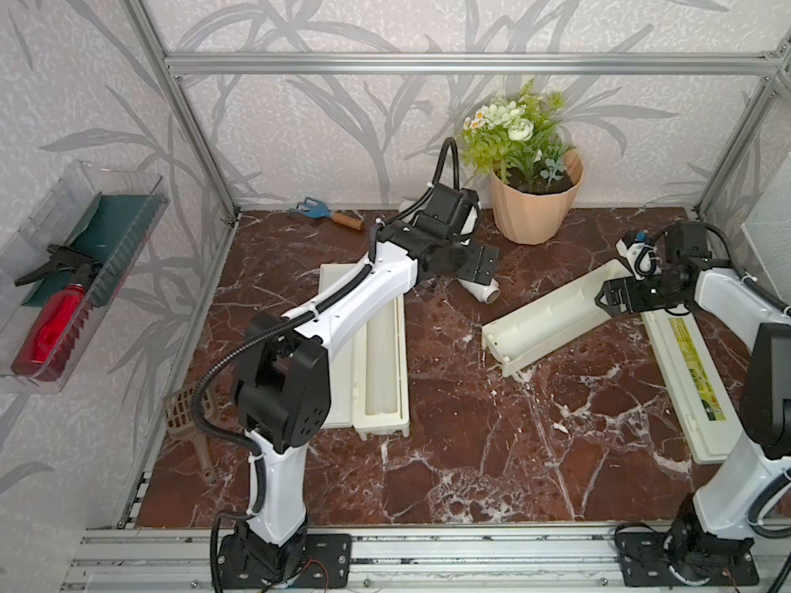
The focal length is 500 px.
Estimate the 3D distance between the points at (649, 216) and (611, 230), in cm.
11.2
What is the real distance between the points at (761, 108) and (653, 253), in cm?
43.5
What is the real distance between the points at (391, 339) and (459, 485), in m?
0.275
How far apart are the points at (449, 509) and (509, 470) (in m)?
0.118
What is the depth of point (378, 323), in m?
0.942
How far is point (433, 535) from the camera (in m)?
0.784
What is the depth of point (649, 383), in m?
0.941
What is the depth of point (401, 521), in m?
0.791
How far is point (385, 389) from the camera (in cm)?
85.9
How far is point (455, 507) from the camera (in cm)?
79.9
